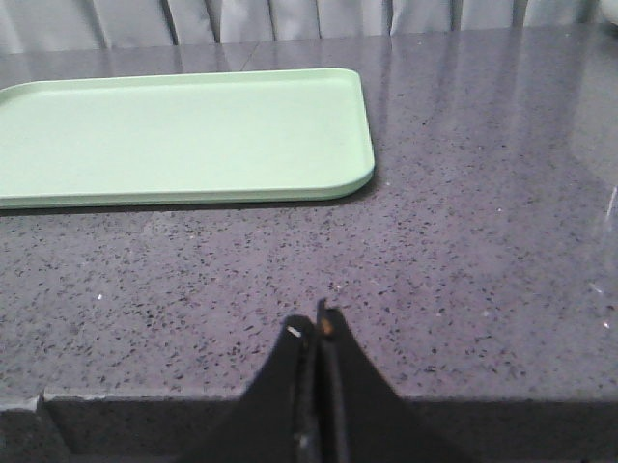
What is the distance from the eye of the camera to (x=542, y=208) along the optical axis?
0.889 feet

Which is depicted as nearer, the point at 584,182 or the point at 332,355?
the point at 332,355

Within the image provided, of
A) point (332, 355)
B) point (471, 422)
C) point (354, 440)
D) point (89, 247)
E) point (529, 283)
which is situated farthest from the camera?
point (89, 247)

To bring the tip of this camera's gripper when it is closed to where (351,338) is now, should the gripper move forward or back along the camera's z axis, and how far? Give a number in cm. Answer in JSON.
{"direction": "back", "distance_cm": 1.8}

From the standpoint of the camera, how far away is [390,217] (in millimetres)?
273

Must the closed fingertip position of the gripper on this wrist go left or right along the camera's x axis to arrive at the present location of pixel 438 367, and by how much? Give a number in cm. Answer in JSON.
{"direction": "right", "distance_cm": 4.8}

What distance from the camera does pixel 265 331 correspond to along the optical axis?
203mm

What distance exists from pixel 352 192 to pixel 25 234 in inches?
7.75

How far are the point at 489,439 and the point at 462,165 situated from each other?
0.631 ft

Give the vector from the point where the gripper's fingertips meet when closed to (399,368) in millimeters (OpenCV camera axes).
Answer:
(33, 25, 66)

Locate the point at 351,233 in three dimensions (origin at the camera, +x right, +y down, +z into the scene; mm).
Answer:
(25, 7, 262)

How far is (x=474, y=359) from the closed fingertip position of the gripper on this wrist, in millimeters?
94

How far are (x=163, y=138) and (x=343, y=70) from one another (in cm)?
20.7

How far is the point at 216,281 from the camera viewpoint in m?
0.234

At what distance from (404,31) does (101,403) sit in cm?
66.0

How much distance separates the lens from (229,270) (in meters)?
0.241

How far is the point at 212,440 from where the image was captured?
0.066 m

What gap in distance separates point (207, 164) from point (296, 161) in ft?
0.213

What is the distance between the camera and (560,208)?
10.62 inches

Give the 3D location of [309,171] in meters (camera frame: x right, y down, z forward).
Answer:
(0.003, -0.034, 0.325)

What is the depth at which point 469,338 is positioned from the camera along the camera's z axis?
19.3 centimetres

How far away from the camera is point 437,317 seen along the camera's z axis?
20.4 centimetres

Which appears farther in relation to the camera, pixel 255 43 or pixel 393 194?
pixel 255 43

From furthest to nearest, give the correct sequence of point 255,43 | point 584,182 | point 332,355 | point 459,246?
point 255,43
point 584,182
point 459,246
point 332,355

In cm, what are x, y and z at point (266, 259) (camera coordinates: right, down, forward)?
(-2.0, 2.1, 24.7)

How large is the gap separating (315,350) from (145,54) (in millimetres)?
681

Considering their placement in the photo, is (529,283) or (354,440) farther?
(529,283)
